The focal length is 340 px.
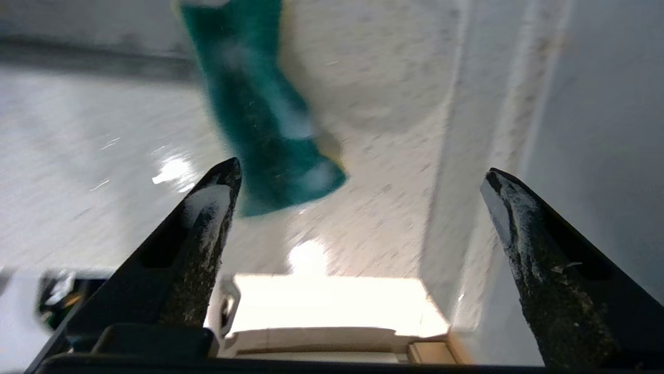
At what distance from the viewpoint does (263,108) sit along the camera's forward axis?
0.578ft

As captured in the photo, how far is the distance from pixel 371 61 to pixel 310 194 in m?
0.081

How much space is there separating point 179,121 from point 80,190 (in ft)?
0.208

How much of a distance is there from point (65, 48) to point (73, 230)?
0.093 metres

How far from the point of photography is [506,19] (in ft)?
0.549

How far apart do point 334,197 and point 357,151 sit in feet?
0.100

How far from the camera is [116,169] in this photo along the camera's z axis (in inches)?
6.89

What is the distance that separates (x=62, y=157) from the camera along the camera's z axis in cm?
16.9

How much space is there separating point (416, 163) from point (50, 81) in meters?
0.193

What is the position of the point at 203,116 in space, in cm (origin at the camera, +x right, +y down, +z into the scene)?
(-6.7, -3.7, 17.6)

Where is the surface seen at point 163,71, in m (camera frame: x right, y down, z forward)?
(-0.086, -0.059, 0.171)

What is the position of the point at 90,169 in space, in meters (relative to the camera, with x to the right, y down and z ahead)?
(-0.125, -0.009, 0.173)

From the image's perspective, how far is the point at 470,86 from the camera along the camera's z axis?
0.180m

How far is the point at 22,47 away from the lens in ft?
0.531

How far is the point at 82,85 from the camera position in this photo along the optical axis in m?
0.163

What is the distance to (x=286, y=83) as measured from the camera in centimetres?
17.7

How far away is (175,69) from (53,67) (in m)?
0.055

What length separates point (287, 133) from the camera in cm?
18.2
